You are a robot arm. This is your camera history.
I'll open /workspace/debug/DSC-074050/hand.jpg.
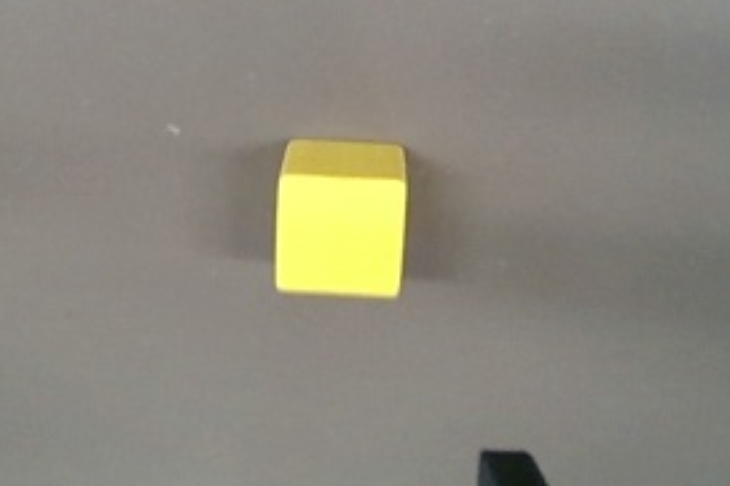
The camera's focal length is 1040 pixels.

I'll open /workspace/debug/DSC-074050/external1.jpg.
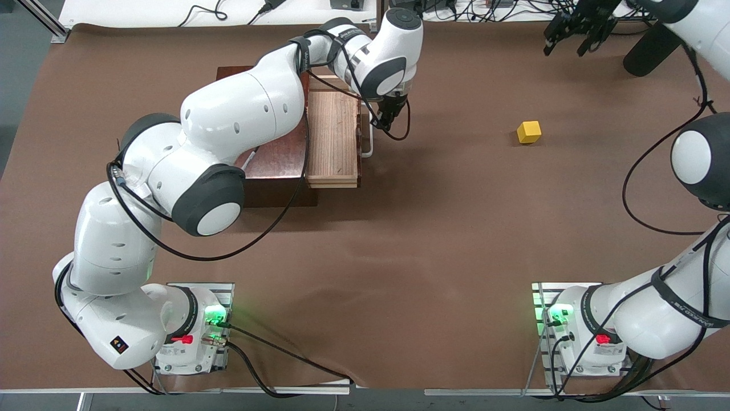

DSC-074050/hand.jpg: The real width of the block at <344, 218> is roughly 5 cm.
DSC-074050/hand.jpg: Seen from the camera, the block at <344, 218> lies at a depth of 40 cm.
